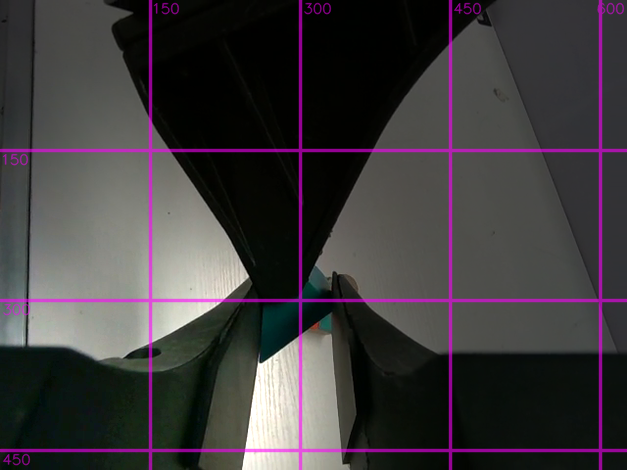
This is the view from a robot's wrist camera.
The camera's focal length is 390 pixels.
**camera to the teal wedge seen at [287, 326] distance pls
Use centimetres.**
The camera is 13.4 cm from the teal wedge seen at [287, 326].

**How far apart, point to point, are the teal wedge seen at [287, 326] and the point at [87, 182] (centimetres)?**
~30.8 cm

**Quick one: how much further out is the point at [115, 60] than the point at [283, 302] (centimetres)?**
That's about 27.2 cm.

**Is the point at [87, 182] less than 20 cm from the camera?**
No

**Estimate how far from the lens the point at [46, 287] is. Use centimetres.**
Estimated at 31.3 cm.

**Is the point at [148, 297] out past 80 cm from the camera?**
No

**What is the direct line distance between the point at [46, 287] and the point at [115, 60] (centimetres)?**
Approximately 24.6 cm.

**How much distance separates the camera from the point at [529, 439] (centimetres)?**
Approximately 3.0 cm.

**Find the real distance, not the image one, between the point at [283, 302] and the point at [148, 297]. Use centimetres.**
Around 25.2 cm, point to point.

